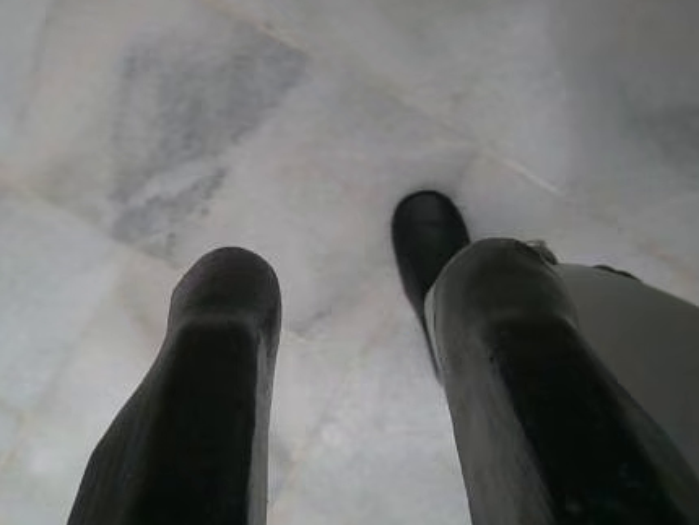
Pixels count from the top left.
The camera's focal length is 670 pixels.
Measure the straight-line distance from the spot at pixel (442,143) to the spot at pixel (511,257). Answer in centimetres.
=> 49.9 centimetres.
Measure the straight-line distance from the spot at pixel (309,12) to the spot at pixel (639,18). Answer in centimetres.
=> 27.5 centimetres.
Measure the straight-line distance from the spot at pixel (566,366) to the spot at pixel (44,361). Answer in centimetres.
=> 67.2 centimetres.
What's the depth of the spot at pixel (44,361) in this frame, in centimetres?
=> 64.7 centimetres.
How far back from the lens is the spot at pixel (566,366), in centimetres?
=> 7.0 centimetres.
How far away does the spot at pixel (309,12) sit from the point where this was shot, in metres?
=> 0.565 metres.
